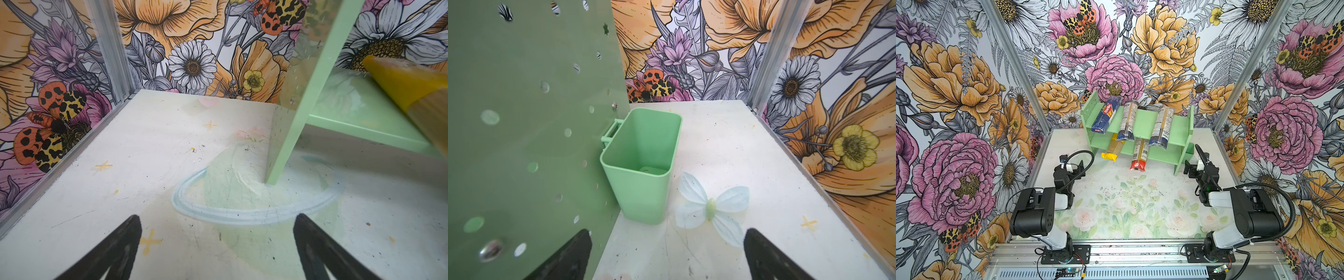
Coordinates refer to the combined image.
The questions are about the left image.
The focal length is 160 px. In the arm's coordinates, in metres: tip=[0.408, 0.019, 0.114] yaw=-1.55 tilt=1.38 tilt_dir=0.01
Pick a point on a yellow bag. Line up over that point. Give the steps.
Yellow bag: pixel (399, 82)
Where the gripper would land: (209, 276)
Gap right in the image ≈ 0.215 m
Gap up in the image ≈ 0.139 m
Image right, in the arm's axes = (cos(yaw), sin(yaw)) = (cos(-1.55), sin(-1.55)) = (0.021, -1.000)
Image up, in the arm's axes = (-sin(yaw), cos(yaw)) = (1.000, 0.021)
Move = gap right * image right + gap up * image up = 0.215 * (0.021, -1.000) + 0.139 * (1.000, 0.021) = (0.144, -0.212) m
Goal = tip + move = (0.408, 0.019) + (0.144, -0.212) = (0.552, -0.193) m
Distance to move = sqrt(0.144^2 + (-0.212)^2) = 0.256 m
Lined up to begin with (within 0.02 m)? 0.256 >= 0.02, so no
